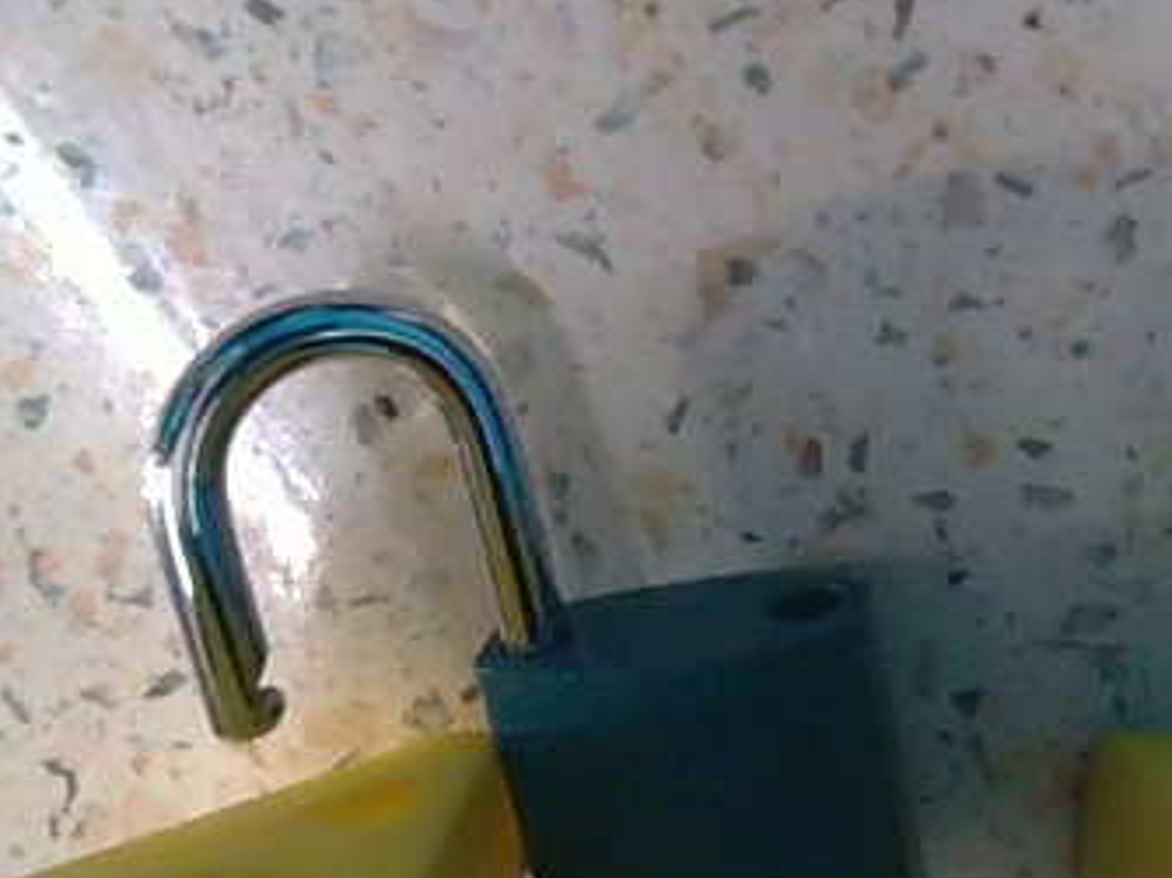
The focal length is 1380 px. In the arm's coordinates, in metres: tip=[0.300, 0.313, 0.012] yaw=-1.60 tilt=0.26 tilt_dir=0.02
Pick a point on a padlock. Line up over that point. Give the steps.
Padlock: pixel (711, 785)
Going straight down, the gripper lands at: (805, 799)
Error right in the image: about -0.005 m
Error up in the image: about 0.009 m
Image right, in the arm's axes = (cos(yaw), sin(yaw)) = (cos(-1.60), sin(-1.60)) = (-0.029, -1.000)
Image up, in the arm's axes = (-sin(yaw), cos(yaw)) = (1.000, -0.029)
Move = error right * image right + error up * image up = -0.005 * (-0.029, -1.000) + 0.009 * (1.000, -0.029) = (0.009, 0.005) m
Goal = tip + move = (0.300, 0.313) + (0.009, 0.005) = (0.309, 0.318) m
Distance to move = sqrt(0.009^2 + 0.005^2) = 0.010 m
Lined up before the move (within 0.02 m)? 0.010 < 0.02, so yes
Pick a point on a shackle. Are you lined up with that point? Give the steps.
Shackle: pixel (344, 487)
Going straight down, the gripper lands at: (805, 799)
Error right in the image: about -0.031 m
Error up in the image: about 0.022 m
Image right, in the arm's axes = (cos(yaw), sin(yaw)) = (cos(-1.60), sin(-1.60)) = (-0.029, -1.000)
Image up, in the arm's axes = (-sin(yaw), cos(yaw)) = (1.000, -0.029)
Move = error right * image right + error up * image up = -0.031 * (-0.029, -1.000) + 0.022 * (1.000, -0.029) = (0.023, 0.030) m
Goal = tip + move = (0.300, 0.313) + (0.023, 0.030) = (0.323, 0.343) m
Distance to move = sqrt(0.023^2 + 0.030^2) = 0.038 m
Lined up (within 0.02 m)? 0.038 >= 0.02, so no
